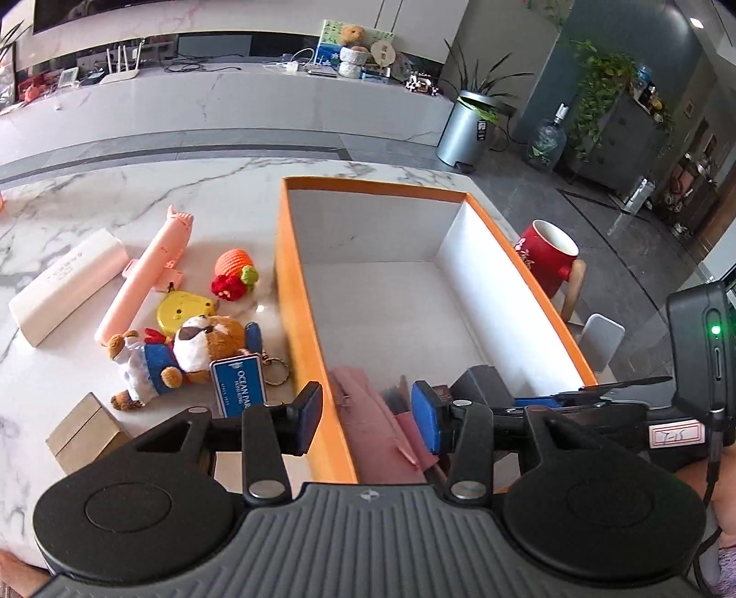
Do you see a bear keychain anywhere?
yes
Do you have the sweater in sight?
no
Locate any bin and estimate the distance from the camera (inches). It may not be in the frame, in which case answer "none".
(x=465, y=129), 62.3 inches
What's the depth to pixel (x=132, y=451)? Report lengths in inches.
2.4 inches
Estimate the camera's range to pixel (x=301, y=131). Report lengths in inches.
62.4 inches
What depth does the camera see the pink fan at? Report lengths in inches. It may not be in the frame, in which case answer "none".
11.4 inches
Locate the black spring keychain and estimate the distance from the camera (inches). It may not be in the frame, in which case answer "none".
none
